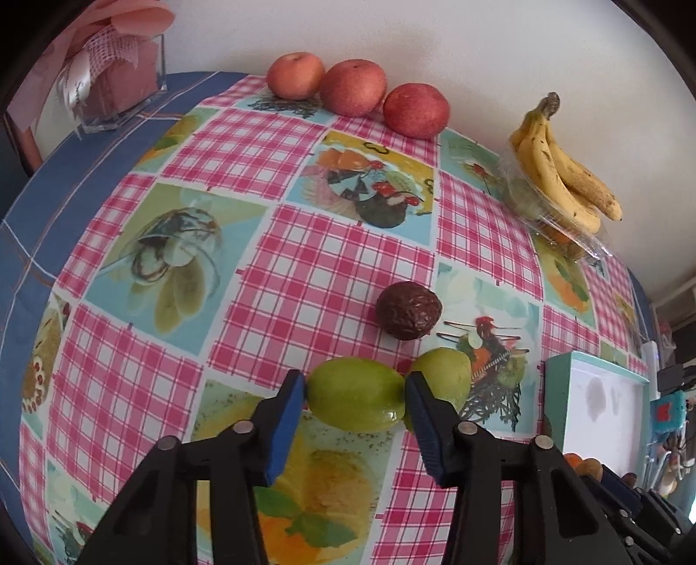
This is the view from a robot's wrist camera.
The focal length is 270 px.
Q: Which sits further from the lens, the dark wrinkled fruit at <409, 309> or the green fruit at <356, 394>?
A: The dark wrinkled fruit is further away.
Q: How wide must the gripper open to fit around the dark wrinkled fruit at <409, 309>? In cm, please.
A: Best guess: 3.8 centimeters.
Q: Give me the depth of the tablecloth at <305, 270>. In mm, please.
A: I'd say 170 millimeters.
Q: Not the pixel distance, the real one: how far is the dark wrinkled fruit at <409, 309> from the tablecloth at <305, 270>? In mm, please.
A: Around 71 millimeters, point to point.
